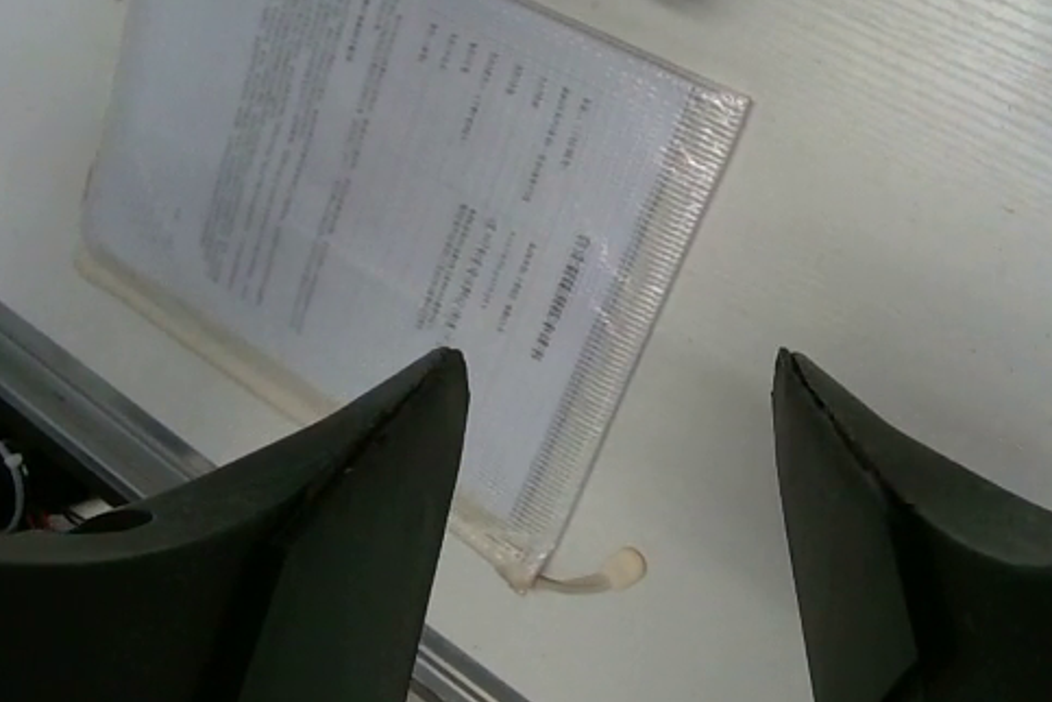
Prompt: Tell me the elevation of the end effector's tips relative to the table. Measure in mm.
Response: 194 millimeters

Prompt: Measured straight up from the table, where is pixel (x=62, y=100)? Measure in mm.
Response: 0 millimeters

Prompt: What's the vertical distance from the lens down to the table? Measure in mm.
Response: 328 millimeters

